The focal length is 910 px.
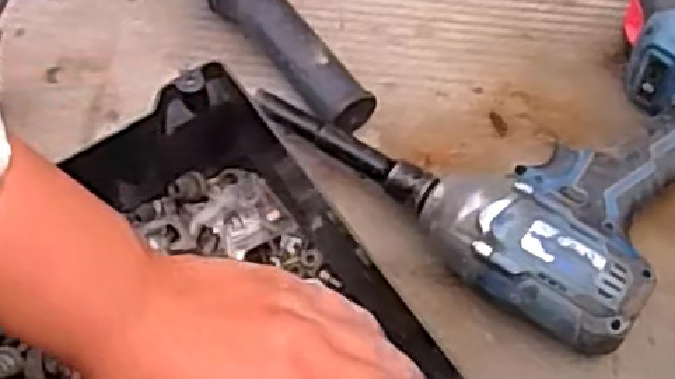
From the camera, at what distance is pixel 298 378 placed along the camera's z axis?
36.3 cm

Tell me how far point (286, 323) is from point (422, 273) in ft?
0.514

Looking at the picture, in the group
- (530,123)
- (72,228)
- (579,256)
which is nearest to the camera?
(72,228)

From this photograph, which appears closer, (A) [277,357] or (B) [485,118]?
(A) [277,357]

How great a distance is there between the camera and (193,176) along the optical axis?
0.508m

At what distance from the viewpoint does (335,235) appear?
50.7cm

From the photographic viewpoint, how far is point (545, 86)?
22.23 inches

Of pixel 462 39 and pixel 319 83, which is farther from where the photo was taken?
pixel 462 39

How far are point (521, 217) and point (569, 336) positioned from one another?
6.6 cm

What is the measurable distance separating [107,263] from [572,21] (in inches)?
14.57

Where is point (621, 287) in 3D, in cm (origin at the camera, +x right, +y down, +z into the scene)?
(14.2, 4.9, 44.1)

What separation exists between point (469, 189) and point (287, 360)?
0.516 feet

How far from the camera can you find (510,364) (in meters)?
0.484

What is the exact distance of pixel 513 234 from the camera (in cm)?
45.7

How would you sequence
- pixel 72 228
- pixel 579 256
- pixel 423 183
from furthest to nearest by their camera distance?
pixel 423 183
pixel 579 256
pixel 72 228

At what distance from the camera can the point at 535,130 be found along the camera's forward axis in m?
0.552

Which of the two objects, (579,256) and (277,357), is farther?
(579,256)

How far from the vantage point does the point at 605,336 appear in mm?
443

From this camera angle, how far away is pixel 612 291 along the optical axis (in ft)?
1.444

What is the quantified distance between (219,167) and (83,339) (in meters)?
0.197

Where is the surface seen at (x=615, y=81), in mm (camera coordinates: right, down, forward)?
(177, -69, 567)

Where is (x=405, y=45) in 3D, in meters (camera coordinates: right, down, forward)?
(0.044, -0.092, 0.582)

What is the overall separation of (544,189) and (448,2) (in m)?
0.176
